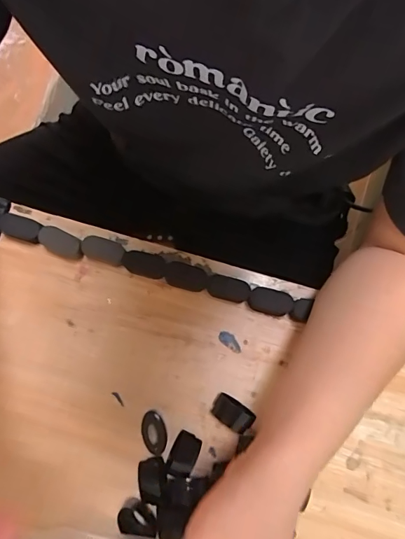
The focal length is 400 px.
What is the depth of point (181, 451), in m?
0.310
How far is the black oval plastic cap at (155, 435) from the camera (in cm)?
32.3
